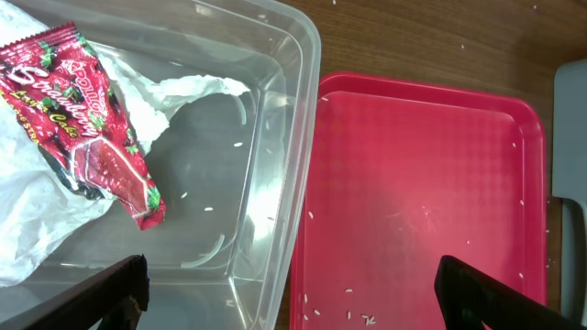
What would it take, sideways and vertically, for the arm to point at the red snack wrapper at 56,90?
Options: 0.144 m left; 0.035 m up | 0.144 m right; 0.035 m down | 0.144 m left; 0.035 m down | 0.144 m right; 0.035 m up
Answer:
0.144 m left; 0.035 m up
With 0.2 m more along my pointing direction, would I still be short of the red snack wrapper at 56,90?
Options: No | Yes
Answer:
No
